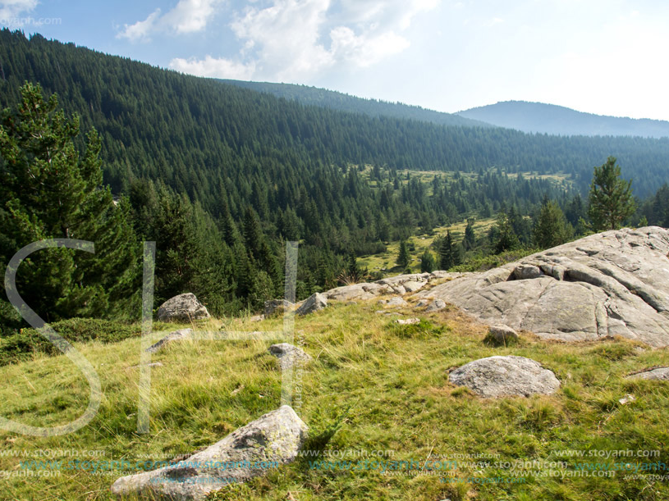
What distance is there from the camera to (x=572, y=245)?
16058 millimetres

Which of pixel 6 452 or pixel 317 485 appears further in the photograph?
pixel 6 452

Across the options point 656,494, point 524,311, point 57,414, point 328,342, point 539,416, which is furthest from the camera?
point 524,311

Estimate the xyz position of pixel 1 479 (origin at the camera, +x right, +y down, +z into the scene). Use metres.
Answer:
(-4.80, 3.30, 4.65)

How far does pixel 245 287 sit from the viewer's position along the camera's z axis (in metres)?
62.4

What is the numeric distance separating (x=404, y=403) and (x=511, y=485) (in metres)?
2.03

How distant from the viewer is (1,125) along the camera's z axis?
18.5 m

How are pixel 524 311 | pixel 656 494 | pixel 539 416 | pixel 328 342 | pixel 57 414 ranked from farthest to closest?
pixel 524 311 > pixel 328 342 > pixel 57 414 > pixel 539 416 > pixel 656 494

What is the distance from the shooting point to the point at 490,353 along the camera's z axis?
7.98 m

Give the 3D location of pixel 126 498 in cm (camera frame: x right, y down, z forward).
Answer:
(-261, 312, 409)

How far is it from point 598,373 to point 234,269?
73.3m

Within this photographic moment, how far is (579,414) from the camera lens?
17.1 ft

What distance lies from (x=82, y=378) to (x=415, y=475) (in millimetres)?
7891

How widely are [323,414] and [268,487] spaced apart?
160 cm

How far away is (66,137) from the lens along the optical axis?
2009 centimetres

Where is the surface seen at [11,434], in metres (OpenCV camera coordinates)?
(-5.70, 3.27, 5.71)

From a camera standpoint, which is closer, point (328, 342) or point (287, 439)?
point (287, 439)

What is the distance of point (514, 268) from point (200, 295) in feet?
88.9

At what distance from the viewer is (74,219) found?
63.6ft

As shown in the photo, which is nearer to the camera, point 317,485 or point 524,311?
point 317,485

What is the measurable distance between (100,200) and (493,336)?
77.3ft

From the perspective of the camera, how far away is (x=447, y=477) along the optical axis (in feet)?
14.1

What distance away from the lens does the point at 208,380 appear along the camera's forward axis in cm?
675
